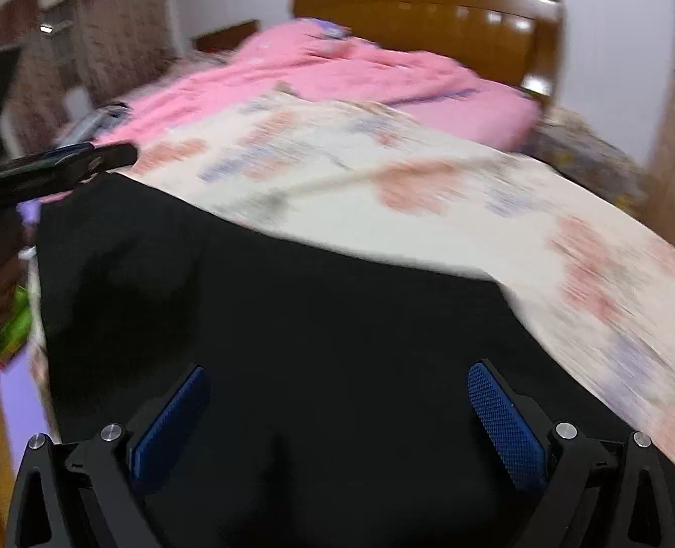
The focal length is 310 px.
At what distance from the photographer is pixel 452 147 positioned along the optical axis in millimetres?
354

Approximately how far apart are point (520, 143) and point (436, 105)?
1.041 feet

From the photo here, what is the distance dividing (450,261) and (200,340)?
0.625 ft

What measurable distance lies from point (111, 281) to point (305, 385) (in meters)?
0.21

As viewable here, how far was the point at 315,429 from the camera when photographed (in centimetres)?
13.9

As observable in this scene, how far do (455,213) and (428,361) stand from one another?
0.547 ft

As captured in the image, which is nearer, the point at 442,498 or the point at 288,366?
the point at 442,498

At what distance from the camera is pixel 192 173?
1.328ft

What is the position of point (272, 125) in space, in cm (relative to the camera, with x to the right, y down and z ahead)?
(-11.7, -26.7, 50.6)

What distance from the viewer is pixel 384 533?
10.0cm

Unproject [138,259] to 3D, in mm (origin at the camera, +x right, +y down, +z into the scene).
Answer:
(-183, -14, 245)

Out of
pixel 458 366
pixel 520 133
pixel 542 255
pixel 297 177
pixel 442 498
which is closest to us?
pixel 442 498

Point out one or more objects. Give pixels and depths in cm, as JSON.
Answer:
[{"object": "floral bedspread", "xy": [440, 198], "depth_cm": 28.9}]

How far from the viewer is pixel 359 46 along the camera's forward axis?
1.20 meters

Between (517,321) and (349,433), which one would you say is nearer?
(349,433)

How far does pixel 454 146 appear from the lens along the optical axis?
1.175ft

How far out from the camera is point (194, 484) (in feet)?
0.40

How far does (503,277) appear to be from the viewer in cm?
21.5
